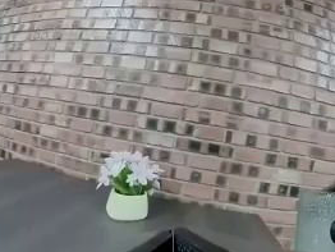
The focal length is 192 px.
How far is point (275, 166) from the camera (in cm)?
72.1
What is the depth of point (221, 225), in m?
0.588
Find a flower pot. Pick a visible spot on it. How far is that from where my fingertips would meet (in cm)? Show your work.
Where the fingertips would meet: at (190, 219), depth ≈ 11.0 cm
Flower pot: at (127, 203), depth ≈ 52.0 cm
Forward = object depth - fingertip depth = 52.0 - 11.0 = 41.0 cm
Right of the fingertips ≈ -14.9 cm
Down from the fingertips ≈ 15.6 cm
Distance = √(forward² + right² + down²) = √(41.0² + (-14.9)² + 15.6²) = 46.3 cm
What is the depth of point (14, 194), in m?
0.476
